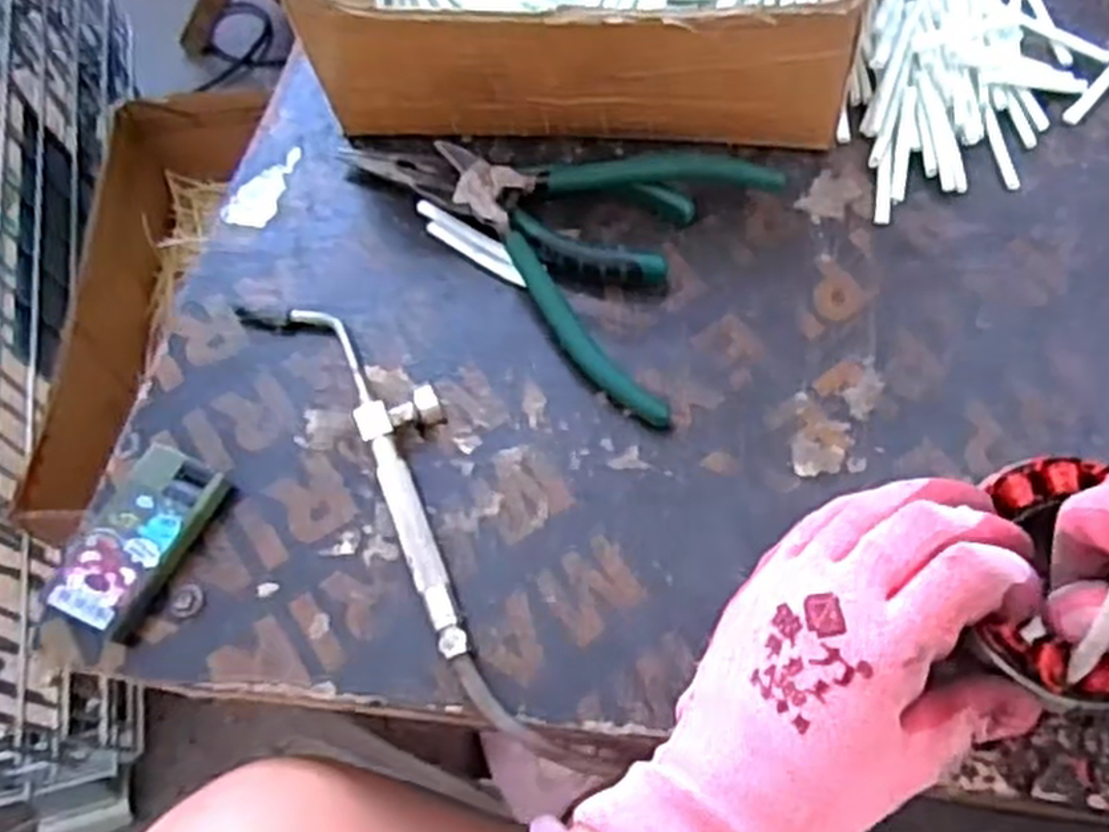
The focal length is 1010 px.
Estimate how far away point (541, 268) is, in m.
0.426
